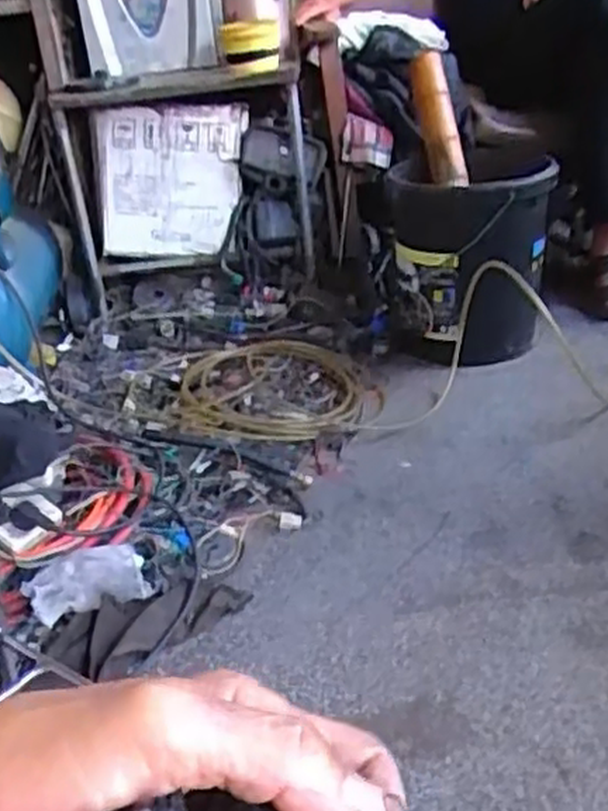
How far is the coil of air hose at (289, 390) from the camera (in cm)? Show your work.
Edges: (178, 385), (382, 395)
Actual size ≈ 37.6 cm
Size in the image = sqrt((382 - 178)^2 + (395 - 385)^2) = 204 px
Focal length ≈ 850 px
Depth = focal length * actual size / size in the image = 850 * 37.6 / 204 = 156.7 cm
